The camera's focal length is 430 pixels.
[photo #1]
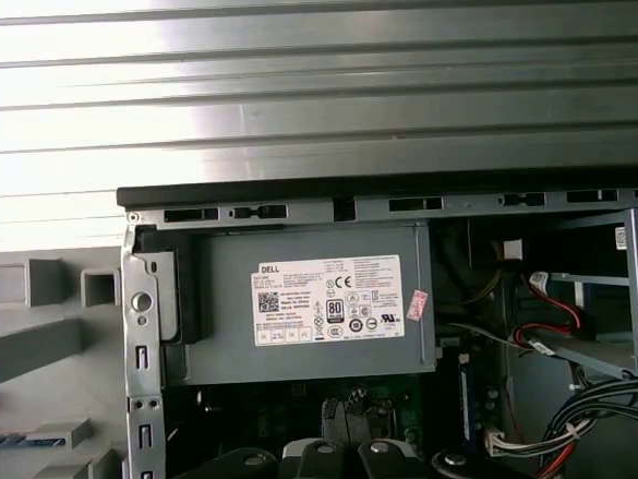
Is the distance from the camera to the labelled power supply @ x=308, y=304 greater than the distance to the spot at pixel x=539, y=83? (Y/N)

N

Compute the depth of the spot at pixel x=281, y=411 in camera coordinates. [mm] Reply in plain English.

Looks like 355 millimeters.

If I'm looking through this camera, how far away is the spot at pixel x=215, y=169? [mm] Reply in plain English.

Around 383 millimeters.

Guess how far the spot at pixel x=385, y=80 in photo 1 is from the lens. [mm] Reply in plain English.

390 millimeters, roughly.

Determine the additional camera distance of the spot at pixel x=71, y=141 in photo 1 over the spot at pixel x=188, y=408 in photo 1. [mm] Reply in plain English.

Approximately 111 millimeters.

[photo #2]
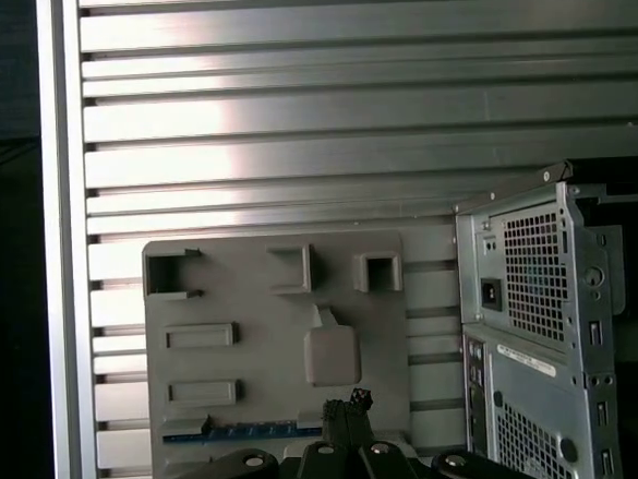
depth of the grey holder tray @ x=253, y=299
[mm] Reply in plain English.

362 millimeters.

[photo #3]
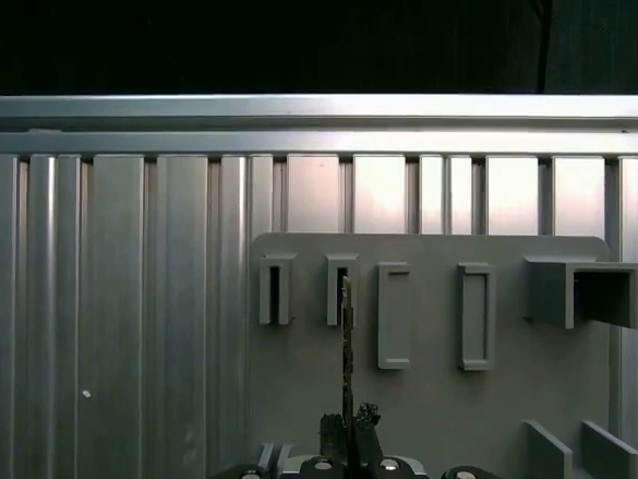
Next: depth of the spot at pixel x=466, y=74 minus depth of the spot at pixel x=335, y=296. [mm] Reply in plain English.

The gap is 851 millimeters.

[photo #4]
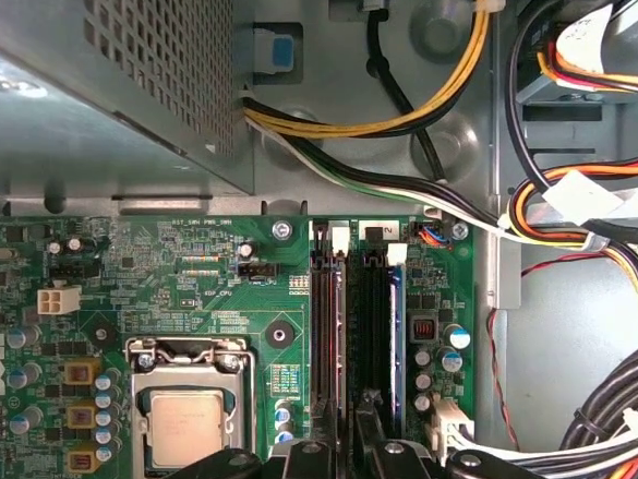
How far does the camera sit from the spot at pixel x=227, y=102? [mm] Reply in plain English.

140 millimeters or so.

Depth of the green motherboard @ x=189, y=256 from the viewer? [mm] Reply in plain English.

It's about 180 millimeters away.

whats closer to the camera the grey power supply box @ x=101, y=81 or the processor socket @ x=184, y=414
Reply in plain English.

Closer: the grey power supply box

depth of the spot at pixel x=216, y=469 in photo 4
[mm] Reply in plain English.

Estimated at 92 millimeters.

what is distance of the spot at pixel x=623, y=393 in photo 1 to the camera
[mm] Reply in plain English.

About 294 millimeters from the camera.

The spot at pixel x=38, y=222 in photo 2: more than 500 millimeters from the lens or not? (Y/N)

Y

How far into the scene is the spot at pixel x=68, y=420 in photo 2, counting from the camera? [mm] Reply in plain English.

About 359 millimeters from the camera.

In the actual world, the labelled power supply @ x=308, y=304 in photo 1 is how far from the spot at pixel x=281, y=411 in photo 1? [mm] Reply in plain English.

174 millimeters

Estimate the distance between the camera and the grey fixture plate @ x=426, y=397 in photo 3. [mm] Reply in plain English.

I'd say 248 millimeters.

